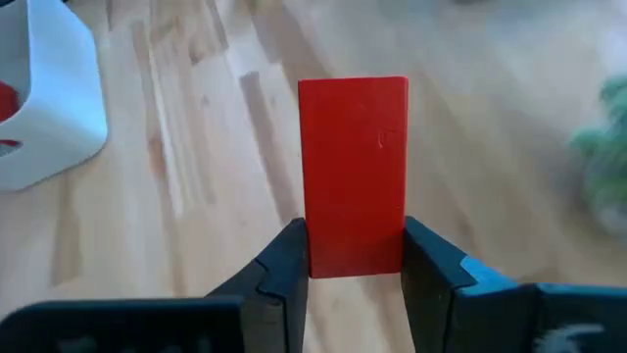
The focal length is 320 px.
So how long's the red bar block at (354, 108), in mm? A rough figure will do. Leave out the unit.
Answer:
59
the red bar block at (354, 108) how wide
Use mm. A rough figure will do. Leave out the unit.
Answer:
29
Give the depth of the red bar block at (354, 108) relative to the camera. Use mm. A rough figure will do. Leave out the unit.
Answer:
86
